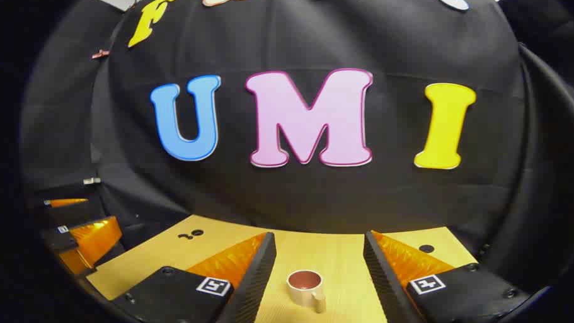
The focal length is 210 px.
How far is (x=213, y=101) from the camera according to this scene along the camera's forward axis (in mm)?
572

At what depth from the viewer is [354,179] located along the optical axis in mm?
570

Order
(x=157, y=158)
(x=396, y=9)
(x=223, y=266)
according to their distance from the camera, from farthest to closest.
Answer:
(x=157, y=158), (x=396, y=9), (x=223, y=266)

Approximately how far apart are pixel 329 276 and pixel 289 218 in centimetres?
28.4

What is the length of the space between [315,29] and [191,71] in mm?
422

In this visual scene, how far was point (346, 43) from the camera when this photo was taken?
17.92 inches

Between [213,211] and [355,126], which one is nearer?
[355,126]

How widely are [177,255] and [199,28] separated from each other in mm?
895

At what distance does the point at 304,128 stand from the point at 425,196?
18.21 inches

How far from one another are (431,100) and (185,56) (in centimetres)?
80.3

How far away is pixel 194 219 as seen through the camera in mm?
882

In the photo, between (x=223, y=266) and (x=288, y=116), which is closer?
(x=223, y=266)

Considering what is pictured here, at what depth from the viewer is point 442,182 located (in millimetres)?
505

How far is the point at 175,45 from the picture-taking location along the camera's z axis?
53.5cm

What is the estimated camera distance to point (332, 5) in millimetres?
420

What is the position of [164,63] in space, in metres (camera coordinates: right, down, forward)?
(-0.476, -0.386, 0.560)

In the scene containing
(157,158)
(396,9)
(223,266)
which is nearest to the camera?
(223,266)

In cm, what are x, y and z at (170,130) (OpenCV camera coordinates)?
(-42.3, -11.4, 63.1)

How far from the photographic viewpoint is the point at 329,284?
432 mm

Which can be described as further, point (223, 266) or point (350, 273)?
point (350, 273)

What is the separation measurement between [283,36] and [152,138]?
0.65 metres

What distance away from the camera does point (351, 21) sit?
42.7 cm

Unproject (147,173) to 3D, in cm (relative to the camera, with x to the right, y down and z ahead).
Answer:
(-64.1, 7.8, 76.1)
